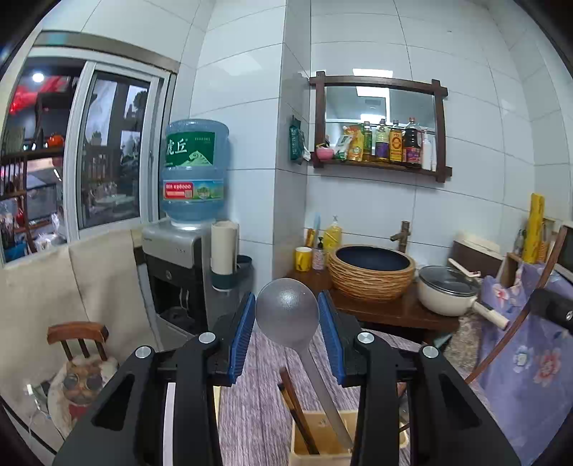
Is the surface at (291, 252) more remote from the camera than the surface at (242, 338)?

yes

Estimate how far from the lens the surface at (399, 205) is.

102.1 centimetres

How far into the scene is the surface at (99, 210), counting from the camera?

63.5 centimetres

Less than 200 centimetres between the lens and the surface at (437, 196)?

yes

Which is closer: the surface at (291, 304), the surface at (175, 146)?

the surface at (291, 304)

